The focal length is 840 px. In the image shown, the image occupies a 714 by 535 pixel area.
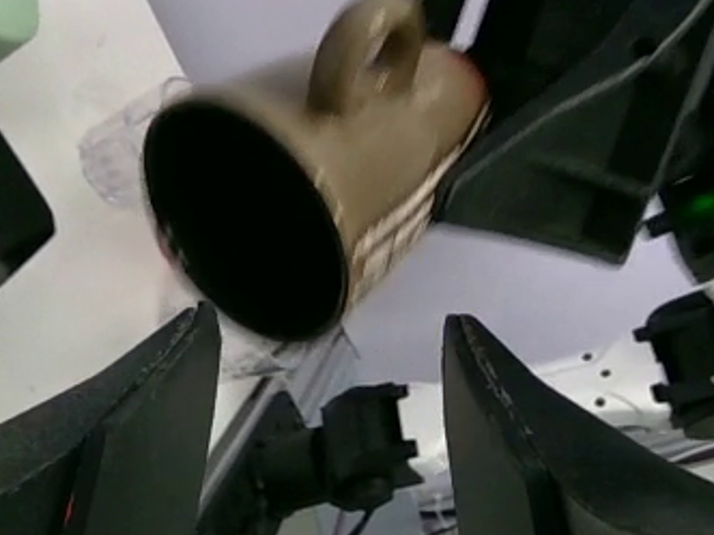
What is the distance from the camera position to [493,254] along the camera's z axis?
915 millimetres

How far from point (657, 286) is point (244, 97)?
0.790 m

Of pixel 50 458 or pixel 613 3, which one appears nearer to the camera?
pixel 50 458

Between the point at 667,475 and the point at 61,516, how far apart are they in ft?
0.181

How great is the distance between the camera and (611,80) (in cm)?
22.9

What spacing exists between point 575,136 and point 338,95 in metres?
0.088

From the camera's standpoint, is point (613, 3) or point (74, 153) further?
point (74, 153)

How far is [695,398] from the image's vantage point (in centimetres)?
57.7

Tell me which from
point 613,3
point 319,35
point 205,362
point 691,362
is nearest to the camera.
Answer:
point 205,362

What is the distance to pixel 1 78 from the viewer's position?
1.957 feet

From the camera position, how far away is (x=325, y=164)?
0.178 meters

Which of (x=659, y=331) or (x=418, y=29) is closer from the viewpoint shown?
(x=418, y=29)

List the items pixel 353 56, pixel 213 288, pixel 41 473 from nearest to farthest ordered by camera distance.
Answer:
pixel 41 473 < pixel 353 56 < pixel 213 288

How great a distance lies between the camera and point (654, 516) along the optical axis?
0.064m

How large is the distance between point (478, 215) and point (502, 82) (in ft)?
0.275

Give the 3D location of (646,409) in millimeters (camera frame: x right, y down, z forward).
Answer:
(205, 100, 598)

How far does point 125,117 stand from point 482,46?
420 mm

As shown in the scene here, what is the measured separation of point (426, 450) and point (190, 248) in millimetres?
467

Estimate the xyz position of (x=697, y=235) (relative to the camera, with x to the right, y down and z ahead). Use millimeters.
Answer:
(153, -15, 376)

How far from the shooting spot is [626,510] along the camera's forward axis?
0.065 metres

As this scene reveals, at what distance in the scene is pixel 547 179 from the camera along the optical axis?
23.8 centimetres

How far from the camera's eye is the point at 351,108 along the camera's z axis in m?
0.185

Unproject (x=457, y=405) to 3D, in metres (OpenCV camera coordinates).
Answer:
(0.015, 0.021, 0.128)
